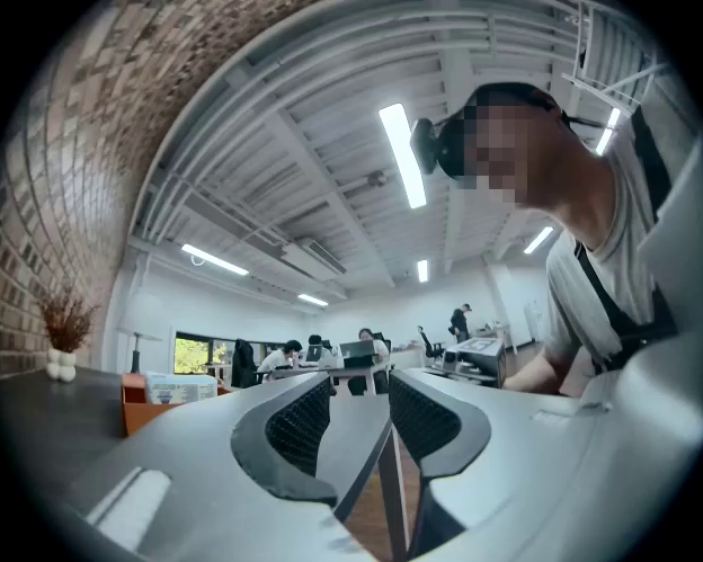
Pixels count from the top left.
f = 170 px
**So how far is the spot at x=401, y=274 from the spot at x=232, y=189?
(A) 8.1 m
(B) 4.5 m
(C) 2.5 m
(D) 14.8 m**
B

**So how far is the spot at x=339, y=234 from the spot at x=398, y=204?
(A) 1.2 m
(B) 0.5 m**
A

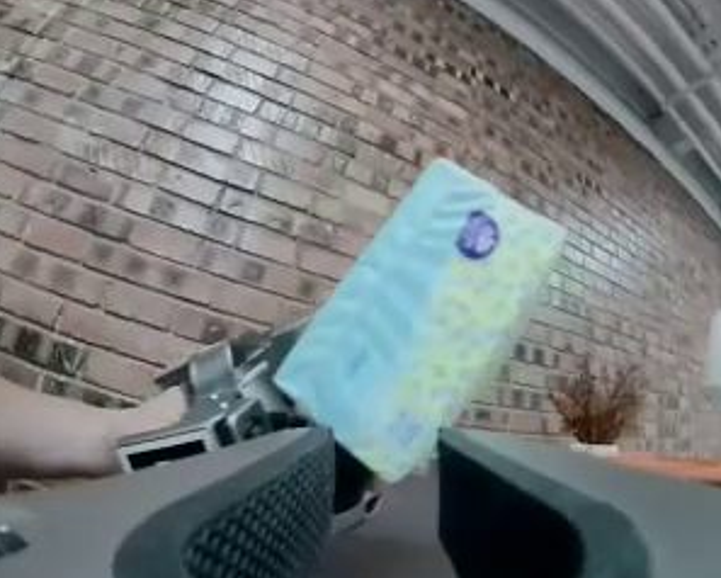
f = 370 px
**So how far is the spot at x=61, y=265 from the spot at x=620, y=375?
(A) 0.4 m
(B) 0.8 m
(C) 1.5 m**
C

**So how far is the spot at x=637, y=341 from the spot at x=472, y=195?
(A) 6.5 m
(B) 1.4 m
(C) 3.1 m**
B

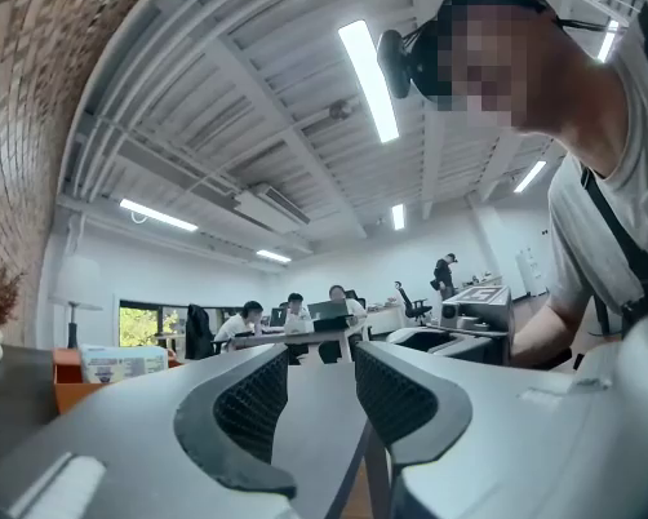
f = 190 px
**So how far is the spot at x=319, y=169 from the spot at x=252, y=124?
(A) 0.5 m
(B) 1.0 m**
B

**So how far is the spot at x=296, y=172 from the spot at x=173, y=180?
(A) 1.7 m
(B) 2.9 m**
A

